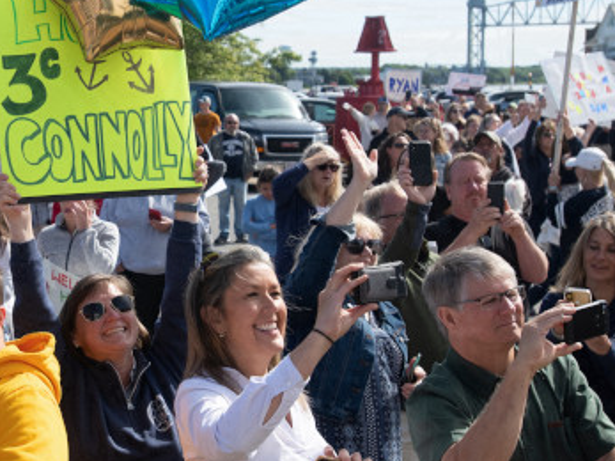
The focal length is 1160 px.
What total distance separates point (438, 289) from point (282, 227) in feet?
12.9

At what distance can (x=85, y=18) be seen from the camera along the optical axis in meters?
4.01

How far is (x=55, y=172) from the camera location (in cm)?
396

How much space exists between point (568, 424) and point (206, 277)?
998 mm

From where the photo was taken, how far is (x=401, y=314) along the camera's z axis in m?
5.20

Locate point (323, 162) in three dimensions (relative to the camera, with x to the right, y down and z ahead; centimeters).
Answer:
(8, -35, 603)

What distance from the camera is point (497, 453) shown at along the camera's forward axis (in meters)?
2.64

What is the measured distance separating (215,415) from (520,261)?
9.05ft

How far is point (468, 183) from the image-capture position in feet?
19.9

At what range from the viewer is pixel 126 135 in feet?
13.4

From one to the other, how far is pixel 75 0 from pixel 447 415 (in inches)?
79.3

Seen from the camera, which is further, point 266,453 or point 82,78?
point 82,78

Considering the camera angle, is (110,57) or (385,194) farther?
(385,194)

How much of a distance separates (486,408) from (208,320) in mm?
816

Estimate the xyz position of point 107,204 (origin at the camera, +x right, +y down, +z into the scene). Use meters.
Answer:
(-1.31, -0.17, 7.51)

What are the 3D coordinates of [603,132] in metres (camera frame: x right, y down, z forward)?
(4.12, -1.38, 17.11)

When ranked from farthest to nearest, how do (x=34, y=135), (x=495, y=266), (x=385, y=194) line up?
(x=385, y=194), (x=34, y=135), (x=495, y=266)

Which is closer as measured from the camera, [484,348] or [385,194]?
[484,348]

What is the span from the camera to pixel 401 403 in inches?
176

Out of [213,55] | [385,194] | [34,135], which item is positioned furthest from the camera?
[213,55]

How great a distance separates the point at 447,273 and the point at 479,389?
0.31 m

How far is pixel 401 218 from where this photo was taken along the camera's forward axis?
5.37m

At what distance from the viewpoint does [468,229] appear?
530cm
